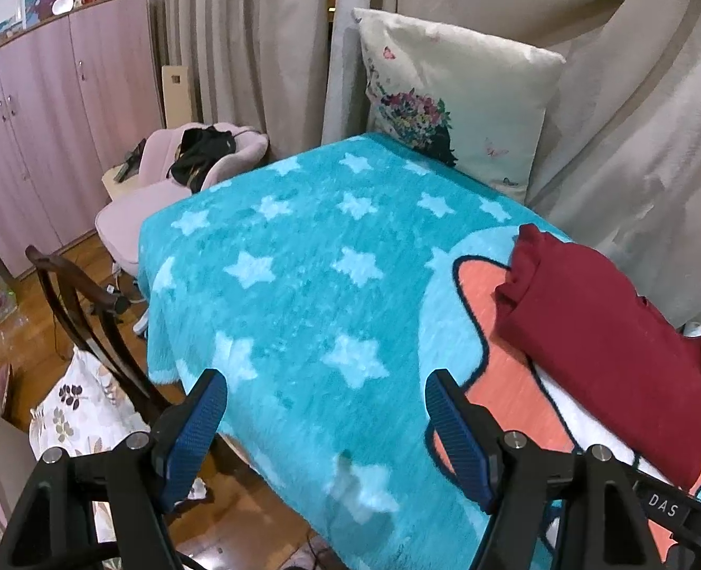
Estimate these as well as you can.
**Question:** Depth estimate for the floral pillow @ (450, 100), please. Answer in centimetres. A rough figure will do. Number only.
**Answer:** 41

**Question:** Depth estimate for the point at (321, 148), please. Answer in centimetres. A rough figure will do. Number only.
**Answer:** 52

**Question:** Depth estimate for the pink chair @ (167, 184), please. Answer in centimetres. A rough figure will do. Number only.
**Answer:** 99

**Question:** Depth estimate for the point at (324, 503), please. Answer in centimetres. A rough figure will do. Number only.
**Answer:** 21

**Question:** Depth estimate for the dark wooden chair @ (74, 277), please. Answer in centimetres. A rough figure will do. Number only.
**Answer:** 36

